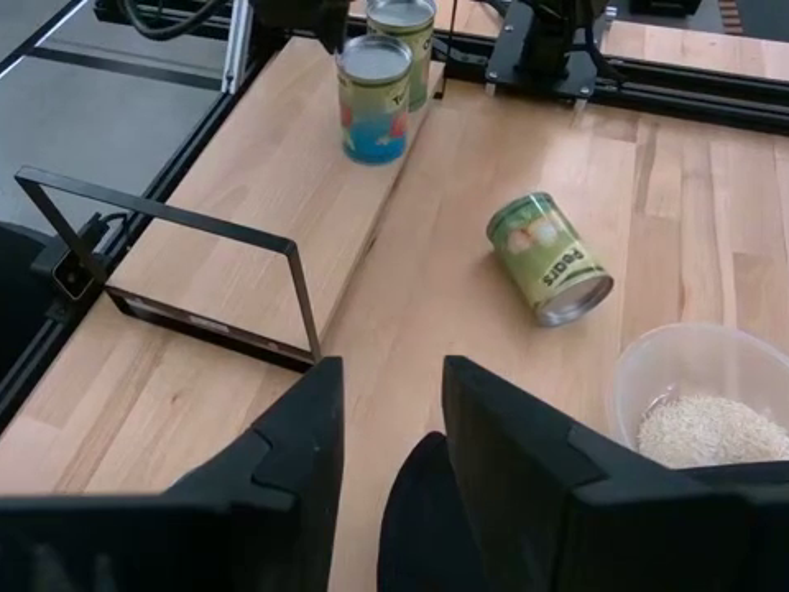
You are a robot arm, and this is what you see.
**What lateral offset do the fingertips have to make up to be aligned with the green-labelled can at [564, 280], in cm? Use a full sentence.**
The arm's lateral step to align the jaws with the green-labelled can at [564, 280] is 16.0 cm to the right.

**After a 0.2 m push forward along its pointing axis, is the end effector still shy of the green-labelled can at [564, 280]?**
yes

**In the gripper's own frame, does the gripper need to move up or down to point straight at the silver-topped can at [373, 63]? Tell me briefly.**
It's up.

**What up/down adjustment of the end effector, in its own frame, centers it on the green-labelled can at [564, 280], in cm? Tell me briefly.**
Move the gripper 8.0 cm down.

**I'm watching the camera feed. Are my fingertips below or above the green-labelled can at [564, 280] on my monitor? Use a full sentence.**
The fingertips appear below the green-labelled can at [564, 280] in the image.

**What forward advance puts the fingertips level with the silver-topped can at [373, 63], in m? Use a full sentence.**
The approach depth from the fingertips to the silver-topped can at [373, 63] is about 0.403 m.

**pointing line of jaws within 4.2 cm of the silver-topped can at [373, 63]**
no

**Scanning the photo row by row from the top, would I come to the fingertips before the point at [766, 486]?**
Yes.

